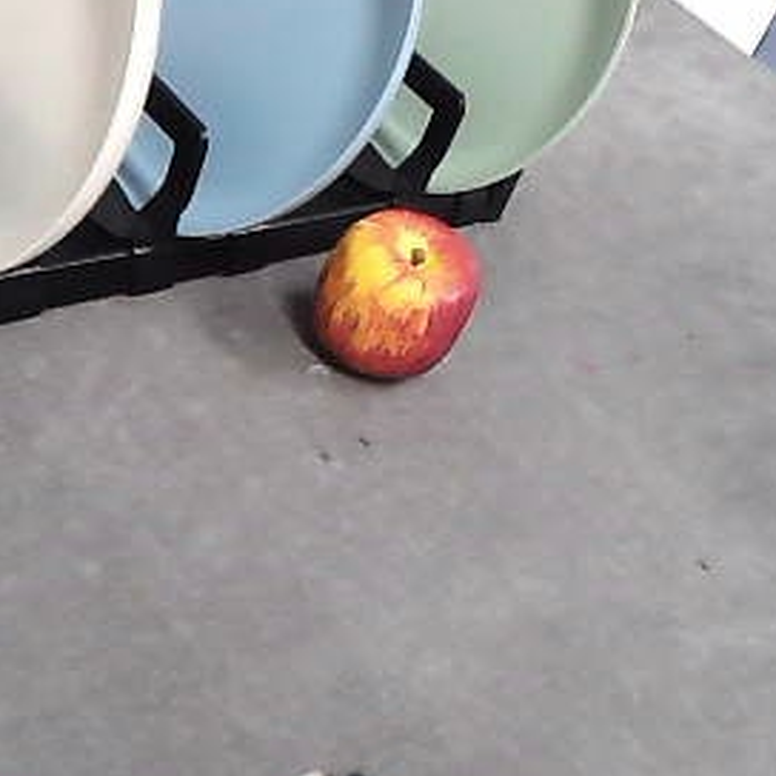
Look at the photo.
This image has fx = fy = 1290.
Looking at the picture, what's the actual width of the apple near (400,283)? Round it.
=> 7 centimetres
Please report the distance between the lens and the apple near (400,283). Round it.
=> 57 centimetres
